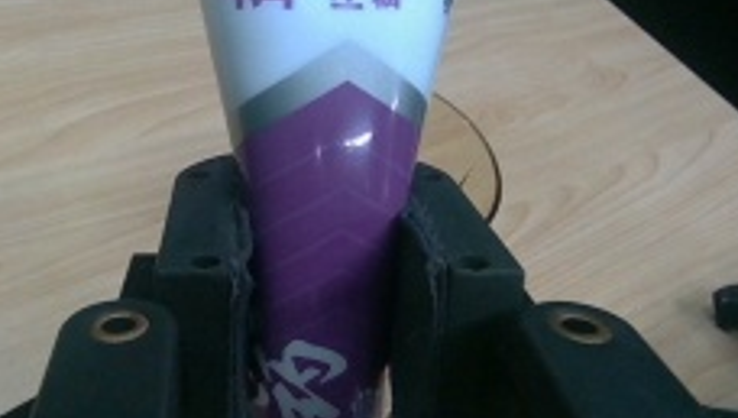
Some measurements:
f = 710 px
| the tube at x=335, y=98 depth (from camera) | 8.4 cm |
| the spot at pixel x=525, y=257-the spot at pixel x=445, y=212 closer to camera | The spot at pixel x=445, y=212 |
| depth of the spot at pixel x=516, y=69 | 47.3 cm |
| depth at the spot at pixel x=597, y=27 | 54.3 cm |
